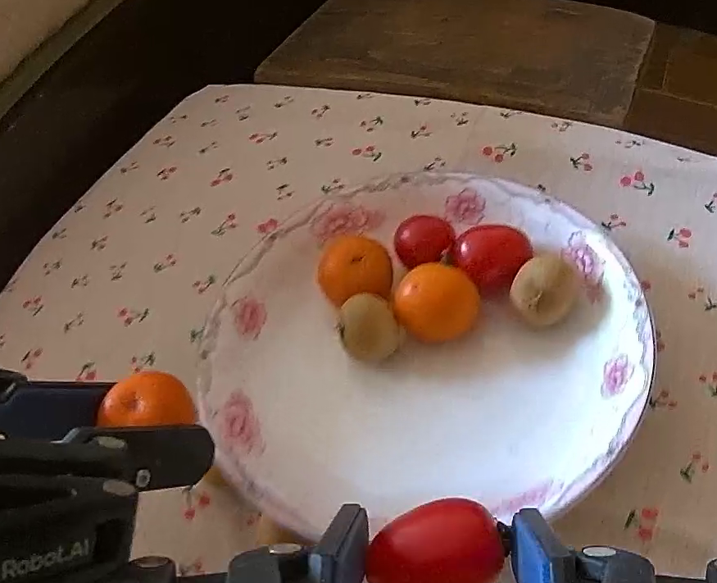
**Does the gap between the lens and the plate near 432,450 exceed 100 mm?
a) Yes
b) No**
a

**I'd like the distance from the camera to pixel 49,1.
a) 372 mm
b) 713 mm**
a

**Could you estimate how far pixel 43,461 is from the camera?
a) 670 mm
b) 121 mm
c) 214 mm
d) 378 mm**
b

